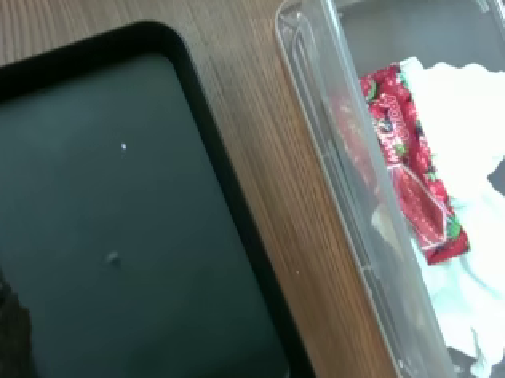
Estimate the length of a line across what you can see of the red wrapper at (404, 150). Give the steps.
Actual size: about 13.5 cm
Edges: (374, 73), (447, 258)
Size in the image = sqrt((447 - 374)^2 + (258 - 73)^2) = 199 px
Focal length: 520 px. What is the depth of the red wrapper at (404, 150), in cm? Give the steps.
Depth = focal length * actual size / size in the image = 520 * 13.5 / 199 = 35.3 cm
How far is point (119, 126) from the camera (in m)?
0.358
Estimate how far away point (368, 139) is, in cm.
28.1
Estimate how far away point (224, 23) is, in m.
0.380
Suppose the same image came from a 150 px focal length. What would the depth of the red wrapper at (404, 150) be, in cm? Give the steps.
Depth = focal length * actual size / size in the image = 150 * 13.5 / 199 = 10.2 cm
